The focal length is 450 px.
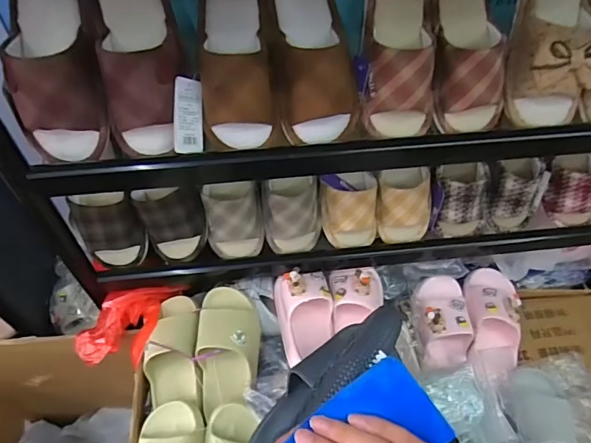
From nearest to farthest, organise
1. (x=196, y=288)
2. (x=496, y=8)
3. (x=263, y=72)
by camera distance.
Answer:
(x=263, y=72), (x=496, y=8), (x=196, y=288)

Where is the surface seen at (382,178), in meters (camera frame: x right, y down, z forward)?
(0.156, -0.077, 0.815)

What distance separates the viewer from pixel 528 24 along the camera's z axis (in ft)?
1.927

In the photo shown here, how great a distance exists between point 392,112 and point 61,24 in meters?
0.437

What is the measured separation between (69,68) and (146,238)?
33.6cm

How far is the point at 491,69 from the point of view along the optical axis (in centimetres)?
56.7

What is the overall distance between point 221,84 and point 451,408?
573 mm

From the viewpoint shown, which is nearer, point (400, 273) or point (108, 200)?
point (108, 200)

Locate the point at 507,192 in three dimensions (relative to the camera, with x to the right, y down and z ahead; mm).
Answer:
(372, -50, 802)

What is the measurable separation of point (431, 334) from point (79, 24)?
0.753 meters

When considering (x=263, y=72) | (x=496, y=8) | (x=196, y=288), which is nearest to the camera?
(x=263, y=72)

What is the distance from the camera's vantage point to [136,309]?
0.807 m

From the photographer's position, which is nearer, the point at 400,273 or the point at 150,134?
the point at 150,134

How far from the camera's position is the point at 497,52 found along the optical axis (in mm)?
564

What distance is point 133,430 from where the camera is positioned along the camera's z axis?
702mm

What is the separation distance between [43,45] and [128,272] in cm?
37.8

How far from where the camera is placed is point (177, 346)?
730 mm

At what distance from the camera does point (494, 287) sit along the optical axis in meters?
0.912

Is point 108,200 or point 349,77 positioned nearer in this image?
point 349,77

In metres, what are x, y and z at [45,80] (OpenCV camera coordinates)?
(-0.287, -0.161, 0.509)

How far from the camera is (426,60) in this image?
1.825 ft

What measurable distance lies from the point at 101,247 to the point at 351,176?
1.494 ft

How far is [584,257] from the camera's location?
1007 mm
